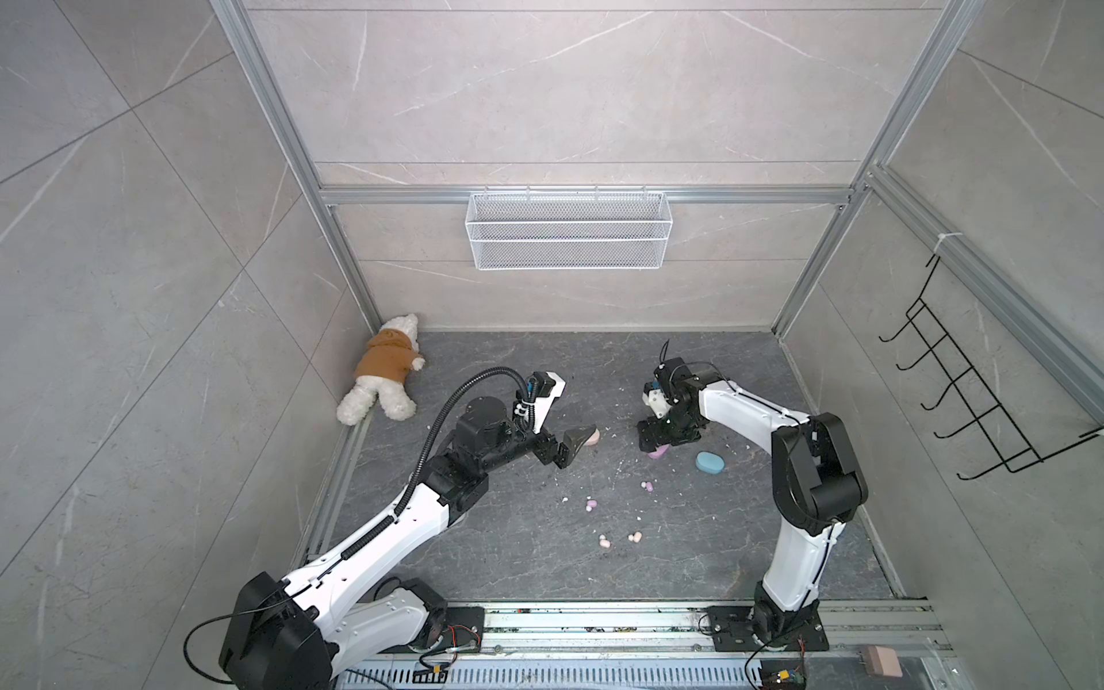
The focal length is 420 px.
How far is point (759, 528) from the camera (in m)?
0.871
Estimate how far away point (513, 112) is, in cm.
81.9
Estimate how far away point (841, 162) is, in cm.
90.8
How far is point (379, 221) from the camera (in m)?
1.006
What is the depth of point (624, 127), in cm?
84.1
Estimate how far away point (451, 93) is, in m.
0.795
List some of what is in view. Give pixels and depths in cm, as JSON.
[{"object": "white teddy bear brown hoodie", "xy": [388, 357], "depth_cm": 107.0}, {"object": "black wire hook rack", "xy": [920, 314], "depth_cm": 78.5}, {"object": "white wire mesh basket", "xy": [643, 219], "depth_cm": 94.1}]
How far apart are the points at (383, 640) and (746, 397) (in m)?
0.618
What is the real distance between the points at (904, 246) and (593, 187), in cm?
64.2
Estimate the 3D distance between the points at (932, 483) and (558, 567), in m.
0.716
